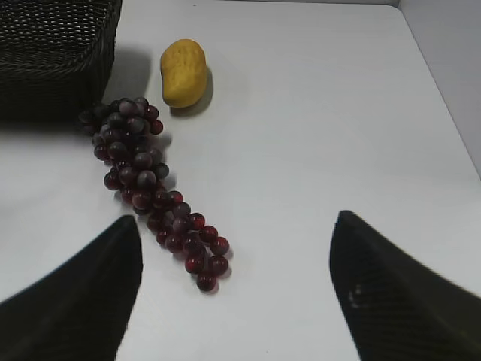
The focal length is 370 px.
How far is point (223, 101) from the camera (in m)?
0.50
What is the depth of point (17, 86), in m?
0.39
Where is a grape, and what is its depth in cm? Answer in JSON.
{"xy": [143, 161], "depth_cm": 36.2}
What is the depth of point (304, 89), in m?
0.52
